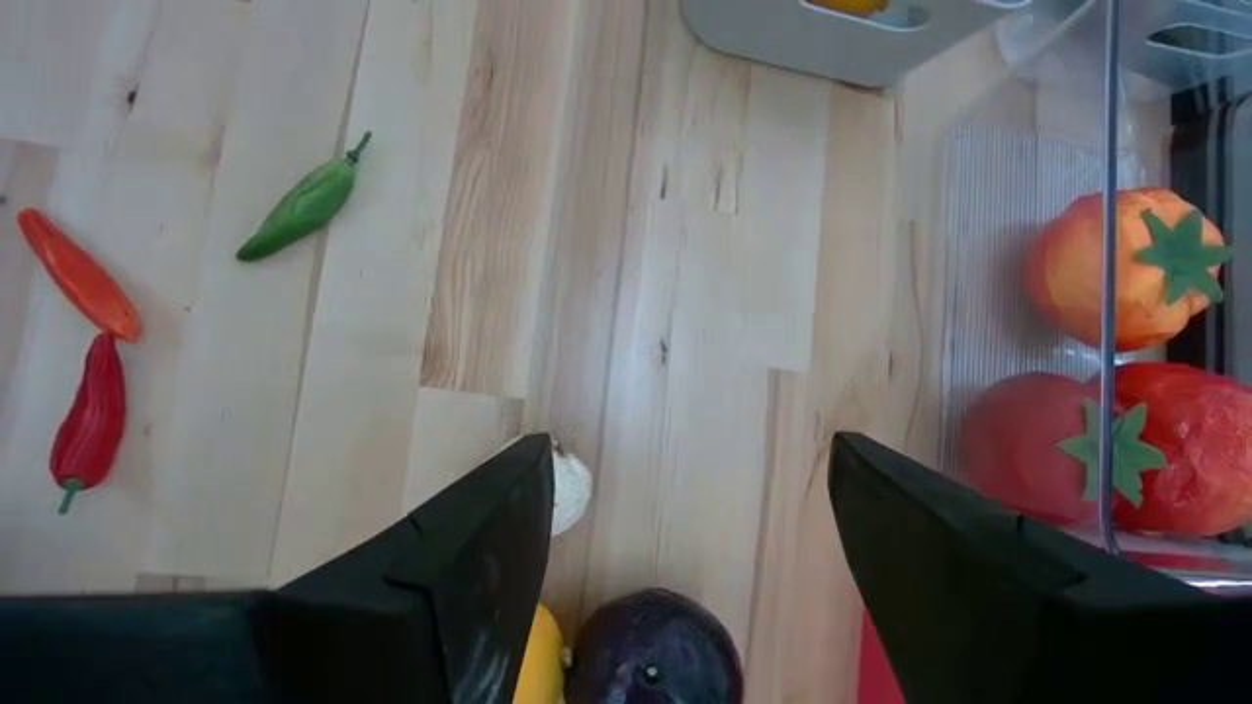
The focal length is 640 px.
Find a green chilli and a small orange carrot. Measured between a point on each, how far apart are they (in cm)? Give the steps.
Green chilli: pixel (310, 204), depth ~ 24.6 cm
Small orange carrot: pixel (92, 292), depth ~ 22.5 cm
Difference in the image plane ~ 7.7 cm
Depth difference = 24.6 - 22.5 = 2.1 cm
Distance = sqrt(difference in the image plane**2 + depth difference**2) = sqrt(7.7**2 + 2.1**2) = 8.0 cm
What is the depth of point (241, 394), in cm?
24.1
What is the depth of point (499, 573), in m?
0.076
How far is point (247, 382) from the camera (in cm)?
24.2
